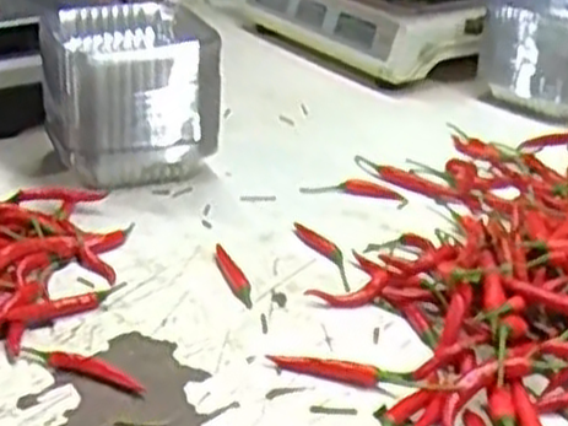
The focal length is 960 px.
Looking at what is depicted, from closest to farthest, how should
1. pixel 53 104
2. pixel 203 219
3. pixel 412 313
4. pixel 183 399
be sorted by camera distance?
pixel 183 399 → pixel 412 313 → pixel 203 219 → pixel 53 104

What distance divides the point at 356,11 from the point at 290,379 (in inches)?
27.73

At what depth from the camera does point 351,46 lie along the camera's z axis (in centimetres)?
117.3

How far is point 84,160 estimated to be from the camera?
0.806 meters

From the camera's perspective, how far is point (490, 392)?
1.874ft

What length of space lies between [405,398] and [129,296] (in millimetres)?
203

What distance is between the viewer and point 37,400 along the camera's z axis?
0.554 meters

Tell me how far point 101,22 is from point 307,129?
0.241m

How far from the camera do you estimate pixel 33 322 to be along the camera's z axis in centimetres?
61.9

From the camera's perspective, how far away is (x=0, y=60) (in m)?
0.907

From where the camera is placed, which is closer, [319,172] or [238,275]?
[238,275]

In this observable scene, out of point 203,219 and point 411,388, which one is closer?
point 411,388

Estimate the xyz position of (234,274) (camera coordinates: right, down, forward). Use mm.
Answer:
(-36, 44, 695)

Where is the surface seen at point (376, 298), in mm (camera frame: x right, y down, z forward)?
(63, 59, 675)

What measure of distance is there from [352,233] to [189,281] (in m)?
0.157

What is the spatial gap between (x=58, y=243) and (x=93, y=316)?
0.092m

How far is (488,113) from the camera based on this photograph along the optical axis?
3.375 feet

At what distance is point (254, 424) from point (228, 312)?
11.4 centimetres

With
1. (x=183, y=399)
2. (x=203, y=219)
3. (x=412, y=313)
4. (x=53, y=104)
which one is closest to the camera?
(x=183, y=399)

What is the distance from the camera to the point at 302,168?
35.36 inches

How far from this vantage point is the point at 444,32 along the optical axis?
1110mm

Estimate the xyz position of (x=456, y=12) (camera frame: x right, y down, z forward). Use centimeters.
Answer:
(20.2, -23.4, 113.2)

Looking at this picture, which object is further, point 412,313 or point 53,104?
point 53,104
